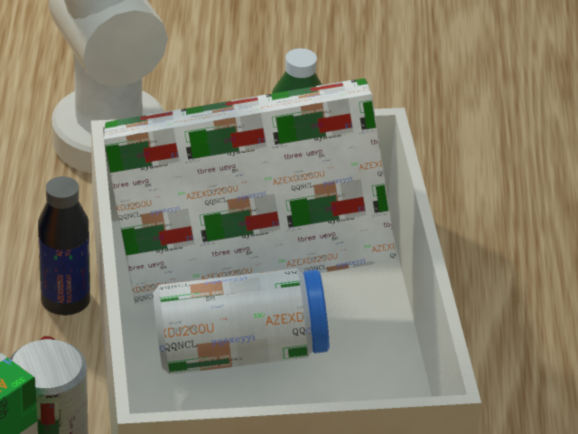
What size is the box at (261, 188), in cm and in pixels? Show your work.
Actual span ≈ 23.9 cm
Endpoints: (119, 213), (382, 168)
Span in pixels = √((382 - 119)² + (213 - 168)²) = 267 px
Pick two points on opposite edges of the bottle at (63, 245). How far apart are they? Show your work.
Actual span ≈ 4.5 cm
Endpoints: (39, 246), (89, 245)
Span in pixels = √((89 - 39)² + (246 - 245)²) = 50 px
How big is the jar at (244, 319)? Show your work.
Actual span ≈ 14.6 cm
Endpoints: (157, 330), (325, 310)
Span in pixels = √((325 - 157)² + (330 - 310)²) = 169 px
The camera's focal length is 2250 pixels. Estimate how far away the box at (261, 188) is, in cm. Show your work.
Distance from the camera = focal length × actual span / span in pixels = 2250 × 23.9 / 267 = 201.4 cm
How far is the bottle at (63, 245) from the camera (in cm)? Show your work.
Distance from the camera = focal length × actual span / span in pixels = 2250 × 4.5 / 50 = 202.5 cm
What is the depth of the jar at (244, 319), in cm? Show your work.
Distance from the camera = focal length × actual span / span in pixels = 2250 × 14.6 / 169 = 194.4 cm
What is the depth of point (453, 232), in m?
2.208
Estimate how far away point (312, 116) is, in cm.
199.8
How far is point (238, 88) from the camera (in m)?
2.373
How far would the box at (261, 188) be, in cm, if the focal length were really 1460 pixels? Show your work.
Distance from the camera = focal length × actual span / span in pixels = 1460 × 23.9 / 267 = 130.7 cm
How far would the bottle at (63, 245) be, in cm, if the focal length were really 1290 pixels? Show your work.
Distance from the camera = focal length × actual span / span in pixels = 1290 × 4.5 / 50 = 116.1 cm
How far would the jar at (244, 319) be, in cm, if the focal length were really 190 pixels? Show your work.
Distance from the camera = focal length × actual span / span in pixels = 190 × 14.6 / 169 = 16.4 cm
